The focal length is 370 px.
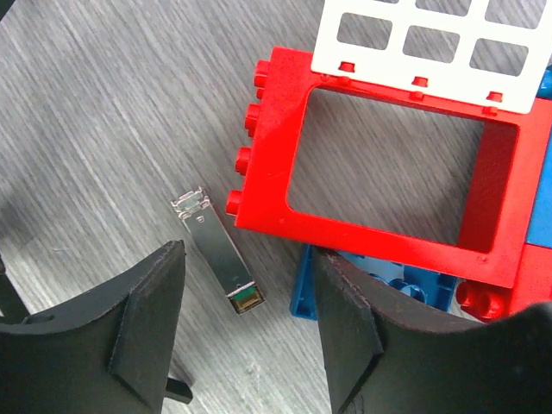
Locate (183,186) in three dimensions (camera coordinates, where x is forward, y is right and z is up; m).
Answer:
(0.156, -0.039, 0.009)

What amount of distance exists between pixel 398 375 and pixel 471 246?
0.10m

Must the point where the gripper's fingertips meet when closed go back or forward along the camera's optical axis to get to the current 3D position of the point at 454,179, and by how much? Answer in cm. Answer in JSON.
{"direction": "forward", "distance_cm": 2.0}

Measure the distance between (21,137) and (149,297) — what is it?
0.10m

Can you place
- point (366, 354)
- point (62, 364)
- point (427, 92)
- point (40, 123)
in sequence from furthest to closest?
point (40, 123) → point (427, 92) → point (366, 354) → point (62, 364)

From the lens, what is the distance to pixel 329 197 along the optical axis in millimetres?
163

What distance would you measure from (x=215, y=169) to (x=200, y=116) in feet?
0.07

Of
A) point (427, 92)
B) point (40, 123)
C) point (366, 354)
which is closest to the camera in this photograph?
point (366, 354)

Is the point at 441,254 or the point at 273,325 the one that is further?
the point at 273,325

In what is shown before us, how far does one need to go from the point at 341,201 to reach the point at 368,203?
12 millimetres

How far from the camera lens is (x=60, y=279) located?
150mm

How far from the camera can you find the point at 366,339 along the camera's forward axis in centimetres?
8.0

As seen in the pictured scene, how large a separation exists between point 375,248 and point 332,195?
0.04 m

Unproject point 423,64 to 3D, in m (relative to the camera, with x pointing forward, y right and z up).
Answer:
(0.123, 0.047, 0.046)

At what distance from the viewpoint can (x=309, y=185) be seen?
0.16 metres

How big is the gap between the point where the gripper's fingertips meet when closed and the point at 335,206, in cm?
4.4

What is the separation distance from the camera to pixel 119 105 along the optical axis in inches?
5.98

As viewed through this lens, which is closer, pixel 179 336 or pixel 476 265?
pixel 476 265

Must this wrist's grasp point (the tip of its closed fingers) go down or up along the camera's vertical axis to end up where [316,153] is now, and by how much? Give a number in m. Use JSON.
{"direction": "up", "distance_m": 0.042}

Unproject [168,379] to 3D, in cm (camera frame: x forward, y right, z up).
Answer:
(15.3, -4.5, -7.3)

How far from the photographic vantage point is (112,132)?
152 mm

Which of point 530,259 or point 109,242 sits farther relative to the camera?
point 109,242

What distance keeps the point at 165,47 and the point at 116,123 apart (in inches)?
1.50

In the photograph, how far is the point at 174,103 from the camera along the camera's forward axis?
155mm

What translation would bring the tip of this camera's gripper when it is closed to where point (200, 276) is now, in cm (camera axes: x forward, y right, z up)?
(0.9, -2.0, -1.1)

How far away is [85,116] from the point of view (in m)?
0.15

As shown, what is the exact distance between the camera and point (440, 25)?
0.12 meters
